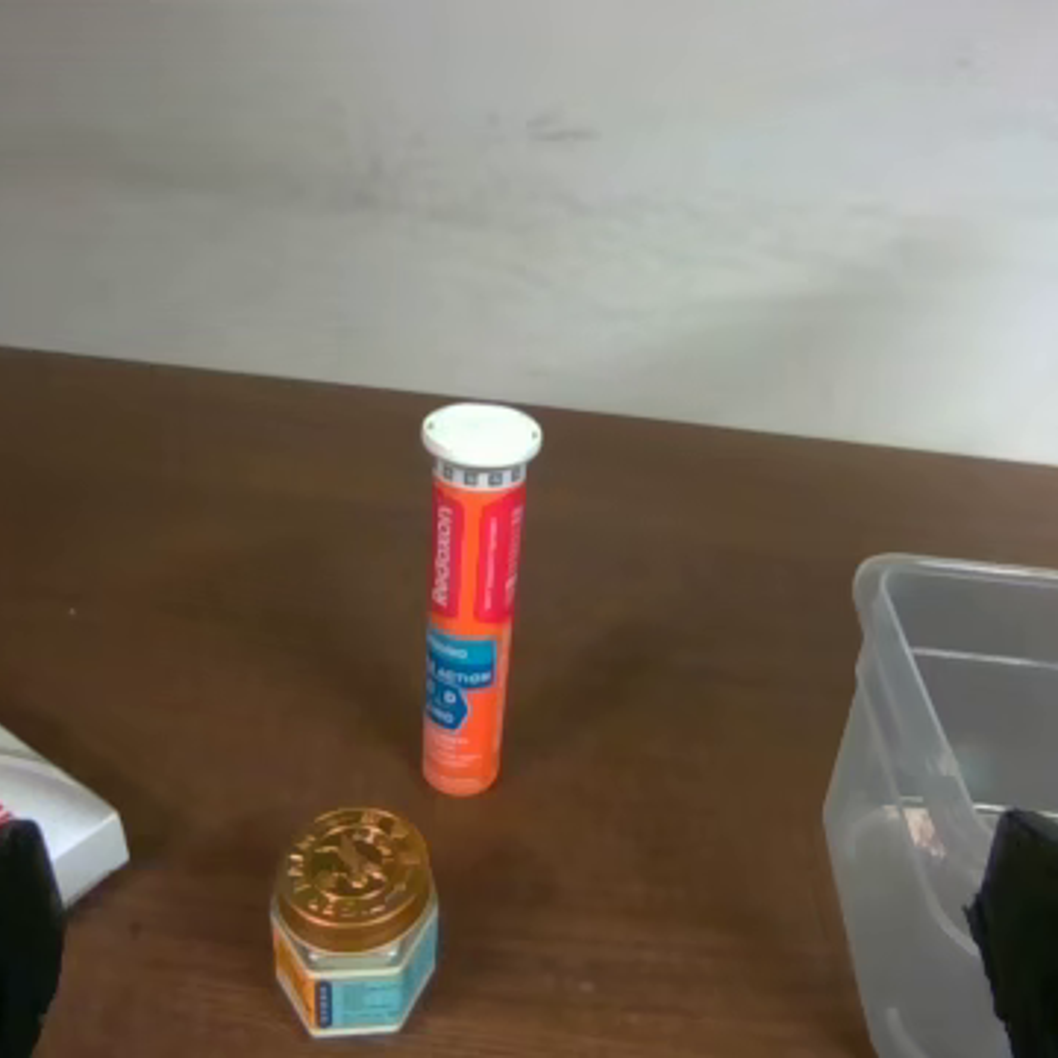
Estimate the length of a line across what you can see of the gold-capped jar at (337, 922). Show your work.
Actual size ≈ 4.1 cm
Opposite edges: (274, 922), (436, 922)
Size in pixels = 436 − 274 = 162 px
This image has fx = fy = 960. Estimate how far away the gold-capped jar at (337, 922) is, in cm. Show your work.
Distance from the camera = focal length × actual size / size in pixels = 960 × 4.1 / 162 = 24.3 cm
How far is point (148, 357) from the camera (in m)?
0.65
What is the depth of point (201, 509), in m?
0.49
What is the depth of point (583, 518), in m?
0.51
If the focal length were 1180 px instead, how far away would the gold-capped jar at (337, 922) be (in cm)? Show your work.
Distance from the camera = focal length × actual size / size in pixels = 1180 × 4.1 / 162 = 29.9 cm
